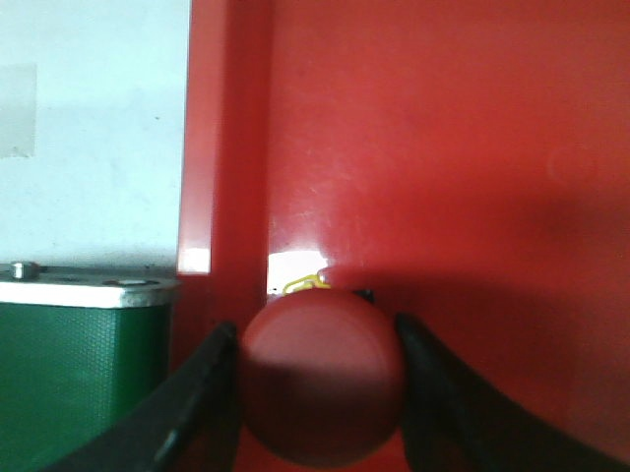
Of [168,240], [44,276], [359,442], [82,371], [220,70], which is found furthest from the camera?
[168,240]

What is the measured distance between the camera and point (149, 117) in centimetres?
20.2

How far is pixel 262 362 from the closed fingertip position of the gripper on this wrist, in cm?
2.2

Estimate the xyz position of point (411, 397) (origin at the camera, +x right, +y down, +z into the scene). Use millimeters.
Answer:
(20, 35, 98)

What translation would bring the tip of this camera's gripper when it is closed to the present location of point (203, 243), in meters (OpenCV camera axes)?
(-0.039, -0.026, 0.046)

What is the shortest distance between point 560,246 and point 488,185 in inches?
1.32

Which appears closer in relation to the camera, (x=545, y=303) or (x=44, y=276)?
(x=44, y=276)

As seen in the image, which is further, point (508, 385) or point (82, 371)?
point (508, 385)

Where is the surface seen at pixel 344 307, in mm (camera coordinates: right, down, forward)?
(7, 18, 104)

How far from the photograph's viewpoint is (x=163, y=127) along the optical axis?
20.1 cm

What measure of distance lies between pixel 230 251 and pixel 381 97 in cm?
8.3

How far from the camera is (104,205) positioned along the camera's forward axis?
0.663 feet

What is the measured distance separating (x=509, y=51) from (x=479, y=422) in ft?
0.512

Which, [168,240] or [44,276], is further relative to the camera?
[168,240]

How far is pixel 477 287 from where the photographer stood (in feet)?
0.593

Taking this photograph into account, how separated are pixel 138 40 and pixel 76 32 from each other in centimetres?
2.8

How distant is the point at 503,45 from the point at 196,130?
4.68 inches

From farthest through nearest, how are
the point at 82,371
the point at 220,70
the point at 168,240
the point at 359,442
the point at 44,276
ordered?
1. the point at 168,240
2. the point at 220,70
3. the point at 44,276
4. the point at 82,371
5. the point at 359,442

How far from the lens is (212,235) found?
0.537 feet

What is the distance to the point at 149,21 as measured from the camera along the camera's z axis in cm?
20.5

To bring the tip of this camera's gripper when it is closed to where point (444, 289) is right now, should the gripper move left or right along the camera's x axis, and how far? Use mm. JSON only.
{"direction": "right", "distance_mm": 47}

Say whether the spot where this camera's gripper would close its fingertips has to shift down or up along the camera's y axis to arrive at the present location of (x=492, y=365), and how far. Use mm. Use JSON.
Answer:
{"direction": "down", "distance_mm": 19}

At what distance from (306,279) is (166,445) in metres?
0.123

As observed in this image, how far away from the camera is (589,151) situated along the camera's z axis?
17.9 centimetres

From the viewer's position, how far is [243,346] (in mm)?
103

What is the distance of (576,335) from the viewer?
17.5 centimetres

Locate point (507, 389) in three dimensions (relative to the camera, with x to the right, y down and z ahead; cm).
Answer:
(7.0, 6.0, 17.6)
